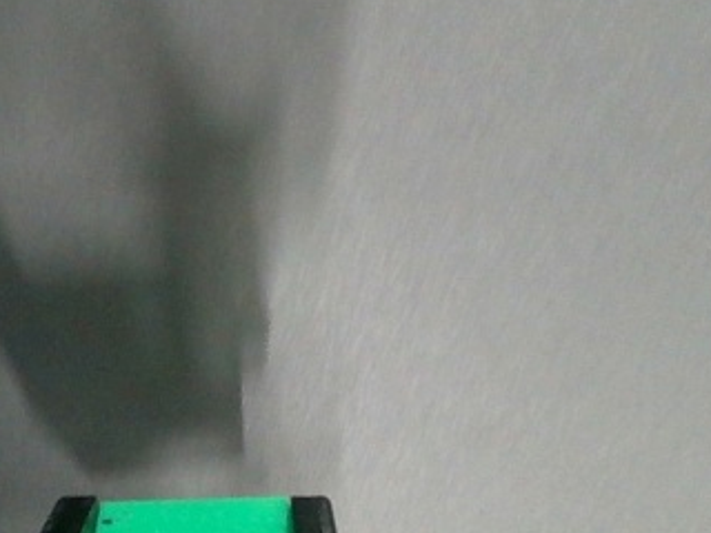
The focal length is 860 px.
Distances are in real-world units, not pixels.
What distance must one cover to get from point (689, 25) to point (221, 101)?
8.2cm

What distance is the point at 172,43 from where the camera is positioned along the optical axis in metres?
0.141

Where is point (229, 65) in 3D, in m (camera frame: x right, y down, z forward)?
(-0.021, -0.034, 0.145)

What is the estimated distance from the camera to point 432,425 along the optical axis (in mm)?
192

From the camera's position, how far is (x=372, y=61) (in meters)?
0.149

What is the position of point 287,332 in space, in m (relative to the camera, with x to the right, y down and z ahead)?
(-0.014, 0.013, 0.173)

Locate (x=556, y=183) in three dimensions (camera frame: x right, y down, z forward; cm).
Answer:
(3.7, -1.6, 16.7)

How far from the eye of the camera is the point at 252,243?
0.162 metres

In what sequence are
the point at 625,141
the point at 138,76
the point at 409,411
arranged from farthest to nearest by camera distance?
1. the point at 409,411
2. the point at 625,141
3. the point at 138,76

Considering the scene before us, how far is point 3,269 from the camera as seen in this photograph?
0.156 m

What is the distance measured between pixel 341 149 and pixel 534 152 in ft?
0.118

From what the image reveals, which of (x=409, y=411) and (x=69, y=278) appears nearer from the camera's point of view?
(x=69, y=278)

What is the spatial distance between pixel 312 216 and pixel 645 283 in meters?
0.071

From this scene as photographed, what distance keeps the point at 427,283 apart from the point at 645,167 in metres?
0.046

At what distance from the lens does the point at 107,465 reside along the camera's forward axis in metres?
0.183

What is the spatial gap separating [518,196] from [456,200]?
0.012 meters

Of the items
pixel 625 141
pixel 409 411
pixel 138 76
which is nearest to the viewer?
pixel 138 76

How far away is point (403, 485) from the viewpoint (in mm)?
199

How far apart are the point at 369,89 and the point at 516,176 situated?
1.32 inches

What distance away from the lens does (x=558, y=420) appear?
0.197m

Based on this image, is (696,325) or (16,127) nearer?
(16,127)

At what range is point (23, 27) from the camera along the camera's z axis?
0.135 meters
